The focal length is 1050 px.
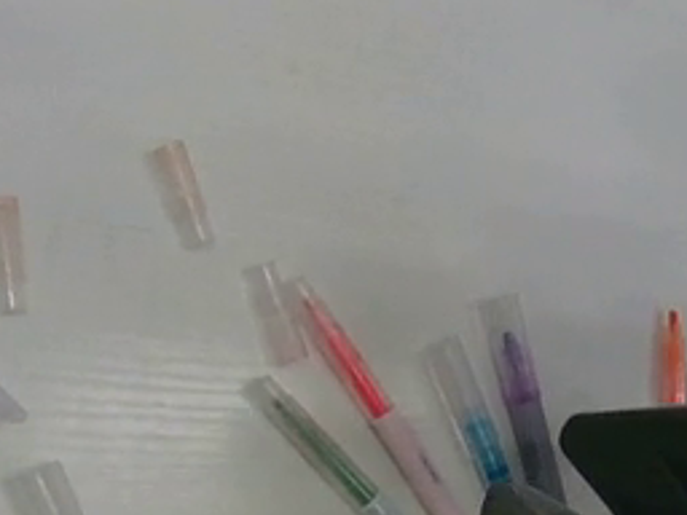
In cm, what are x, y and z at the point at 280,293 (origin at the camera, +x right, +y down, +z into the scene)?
(-2.1, 1.2, 34.1)

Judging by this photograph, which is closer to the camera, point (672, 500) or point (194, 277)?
point (672, 500)

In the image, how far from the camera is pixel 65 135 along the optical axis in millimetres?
316

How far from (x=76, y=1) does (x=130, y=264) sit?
83 mm

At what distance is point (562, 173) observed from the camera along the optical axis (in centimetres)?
41.3

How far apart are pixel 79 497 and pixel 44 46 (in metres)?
0.136

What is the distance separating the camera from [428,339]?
367mm

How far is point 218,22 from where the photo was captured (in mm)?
351

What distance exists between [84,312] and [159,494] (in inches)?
2.32

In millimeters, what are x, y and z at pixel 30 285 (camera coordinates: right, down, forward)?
(-91, 8, 301)

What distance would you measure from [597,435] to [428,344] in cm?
7.7

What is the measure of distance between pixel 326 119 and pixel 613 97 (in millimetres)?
132

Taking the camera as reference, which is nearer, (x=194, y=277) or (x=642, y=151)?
(x=194, y=277)

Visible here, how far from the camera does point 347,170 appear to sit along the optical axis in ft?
1.195

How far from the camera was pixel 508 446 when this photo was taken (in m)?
0.376

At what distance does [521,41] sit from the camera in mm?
416

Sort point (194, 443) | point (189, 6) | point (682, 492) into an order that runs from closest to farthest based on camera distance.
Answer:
point (682, 492), point (194, 443), point (189, 6)

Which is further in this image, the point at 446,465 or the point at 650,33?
the point at 650,33

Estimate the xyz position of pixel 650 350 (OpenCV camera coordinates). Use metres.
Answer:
(0.118, 0.037, 0.418)

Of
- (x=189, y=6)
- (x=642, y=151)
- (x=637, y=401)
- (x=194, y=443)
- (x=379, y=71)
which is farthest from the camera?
(x=642, y=151)

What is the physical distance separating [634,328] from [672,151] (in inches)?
3.06

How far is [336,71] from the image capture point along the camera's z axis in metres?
0.371

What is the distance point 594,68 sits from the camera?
1.418 ft
